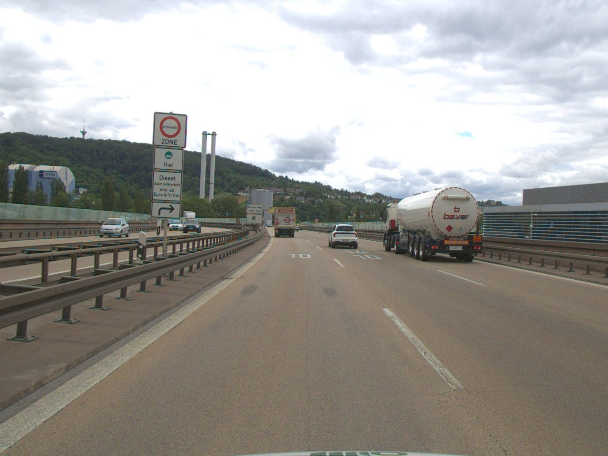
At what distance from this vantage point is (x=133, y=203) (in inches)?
625

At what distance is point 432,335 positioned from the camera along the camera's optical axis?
896 centimetres

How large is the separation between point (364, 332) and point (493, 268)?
56.7 feet

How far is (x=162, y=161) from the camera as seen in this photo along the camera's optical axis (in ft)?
52.4

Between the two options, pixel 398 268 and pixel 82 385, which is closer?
pixel 82 385

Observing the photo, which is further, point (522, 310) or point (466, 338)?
point (522, 310)

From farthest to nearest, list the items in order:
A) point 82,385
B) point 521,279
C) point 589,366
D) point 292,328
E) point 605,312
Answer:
1. point 521,279
2. point 605,312
3. point 292,328
4. point 589,366
5. point 82,385

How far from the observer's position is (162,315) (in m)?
10.5

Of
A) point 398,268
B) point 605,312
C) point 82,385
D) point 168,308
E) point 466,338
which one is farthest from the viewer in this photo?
point 398,268

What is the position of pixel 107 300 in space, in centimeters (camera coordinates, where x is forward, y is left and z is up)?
(1111, 350, -123)

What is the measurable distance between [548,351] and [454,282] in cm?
1048

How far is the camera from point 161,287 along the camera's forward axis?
45.4 feet

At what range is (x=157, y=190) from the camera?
629 inches

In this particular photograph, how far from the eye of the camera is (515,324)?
10.2 meters

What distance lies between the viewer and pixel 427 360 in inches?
283

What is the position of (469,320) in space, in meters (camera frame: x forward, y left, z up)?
(10.45, -2.84, -1.52)

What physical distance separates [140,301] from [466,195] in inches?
749

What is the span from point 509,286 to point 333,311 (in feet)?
24.8

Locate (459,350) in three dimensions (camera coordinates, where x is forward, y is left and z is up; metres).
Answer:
(7.87, -2.01, -1.51)

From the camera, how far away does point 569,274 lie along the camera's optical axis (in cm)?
2133

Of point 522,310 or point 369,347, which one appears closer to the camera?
point 369,347

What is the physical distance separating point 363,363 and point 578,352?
117 inches

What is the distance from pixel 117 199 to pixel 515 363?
37.4ft
